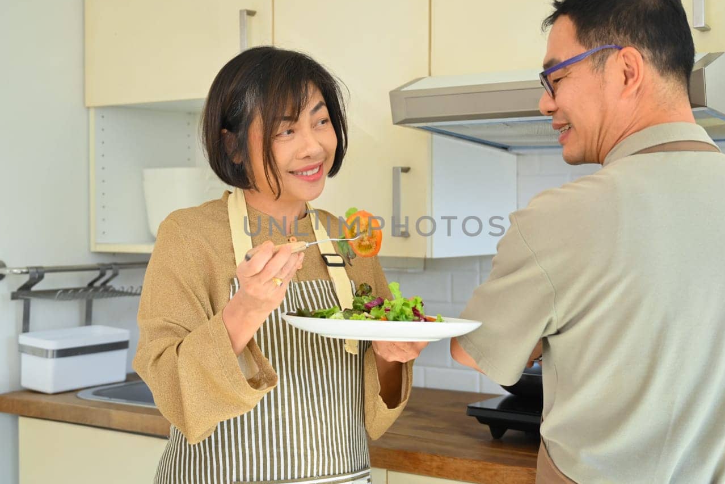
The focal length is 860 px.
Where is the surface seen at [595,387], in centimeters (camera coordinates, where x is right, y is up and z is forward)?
(29, -18, 106)

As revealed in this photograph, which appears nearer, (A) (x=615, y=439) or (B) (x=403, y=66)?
(A) (x=615, y=439)

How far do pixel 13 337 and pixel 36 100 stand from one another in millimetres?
681

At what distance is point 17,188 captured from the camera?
2.43m

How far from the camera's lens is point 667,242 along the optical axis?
39.9 inches

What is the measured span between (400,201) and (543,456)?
3.06 ft

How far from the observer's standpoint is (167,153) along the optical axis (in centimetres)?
285

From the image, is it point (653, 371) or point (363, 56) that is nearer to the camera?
point (653, 371)

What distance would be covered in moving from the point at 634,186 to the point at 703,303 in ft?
0.52

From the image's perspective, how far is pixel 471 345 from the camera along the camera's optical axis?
1.17 m

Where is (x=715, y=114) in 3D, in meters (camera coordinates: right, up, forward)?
(0.64, 0.23, 1.55)

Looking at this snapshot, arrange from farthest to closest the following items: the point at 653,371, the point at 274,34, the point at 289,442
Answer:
the point at 274,34, the point at 289,442, the point at 653,371

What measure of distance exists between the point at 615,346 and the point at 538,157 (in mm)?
1338

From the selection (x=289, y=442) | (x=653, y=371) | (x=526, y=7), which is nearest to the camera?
(x=653, y=371)

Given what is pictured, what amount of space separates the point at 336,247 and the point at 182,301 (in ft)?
1.08

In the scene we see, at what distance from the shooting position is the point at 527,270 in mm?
1085

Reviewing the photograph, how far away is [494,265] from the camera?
1.15m

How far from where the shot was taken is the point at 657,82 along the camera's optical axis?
115 centimetres

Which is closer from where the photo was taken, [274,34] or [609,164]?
[609,164]

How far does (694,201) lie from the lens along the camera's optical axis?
1.03 m

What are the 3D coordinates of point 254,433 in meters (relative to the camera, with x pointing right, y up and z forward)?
(-0.18, -0.31, 1.41)

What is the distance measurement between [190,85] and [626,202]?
5.30 feet

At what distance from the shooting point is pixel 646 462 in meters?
1.07
